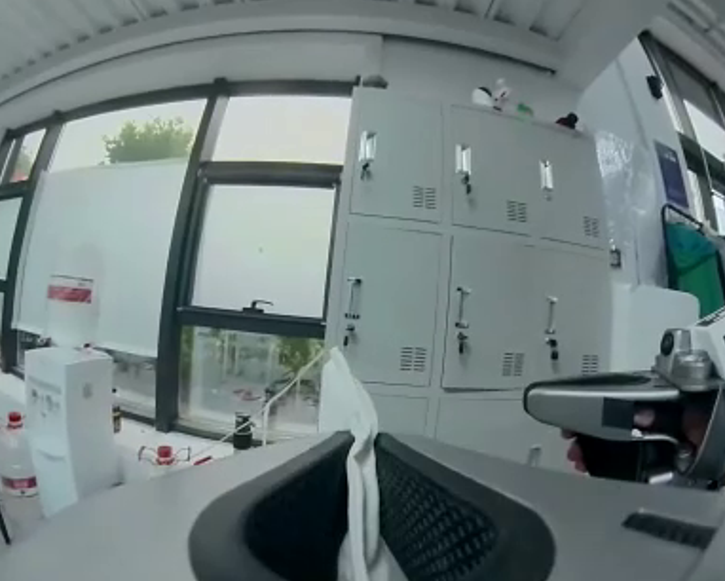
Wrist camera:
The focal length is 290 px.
### What is the distance between the camera and point column 321, row 329?
(1) 248 cm
(2) 150 cm
(2)

### Ranking point column 124, row 430 and point column 410, row 192 by distance from the camera, which comes out farther?
(1) point column 124, row 430
(2) point column 410, row 192
(1)

### Along the viewing direction, how far away is point column 538, row 319?
(1) 79 cm
(2) 138 cm
(1)

### Tell me the distance from the viewpoint to point column 289, row 35.
(1) 75 cm
(2) 136 cm
(2)

### From where this photo was taken, how far away is point column 509, row 215?
(1) 81 cm
(2) 138 cm
(3) 28 cm
(4) 48 cm
(1)

### Range to point column 160, row 253?
(1) 155 cm
(2) 85 cm
(1)

### Checking: how far is point column 509, row 215 from point column 124, row 430?
(1) 214 cm
(2) 79 cm
(3) 352 cm
(4) 130 cm
(1)

